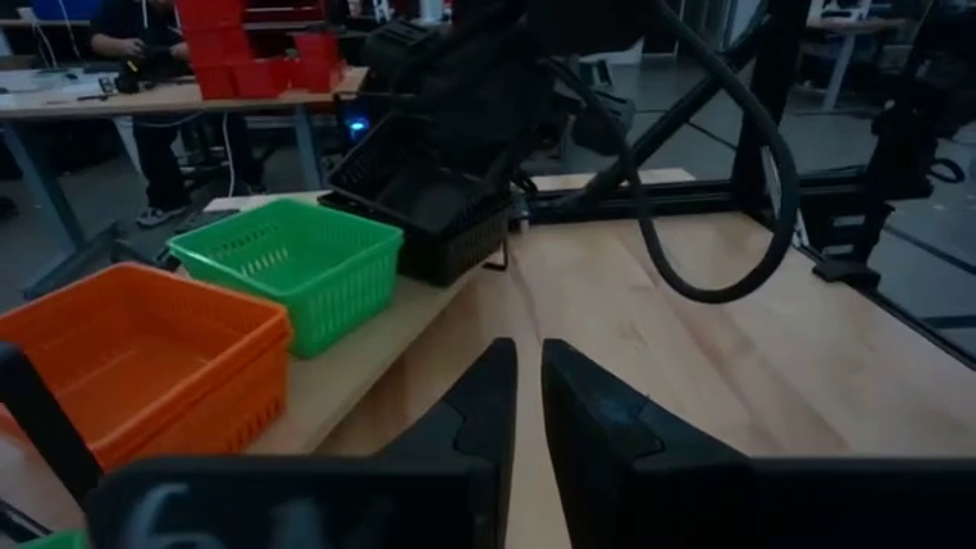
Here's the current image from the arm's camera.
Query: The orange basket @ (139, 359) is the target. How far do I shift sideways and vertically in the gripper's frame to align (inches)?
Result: 9.8 inches left / 4.3 inches down
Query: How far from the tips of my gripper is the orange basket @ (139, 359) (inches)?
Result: roughly 13.2 inches
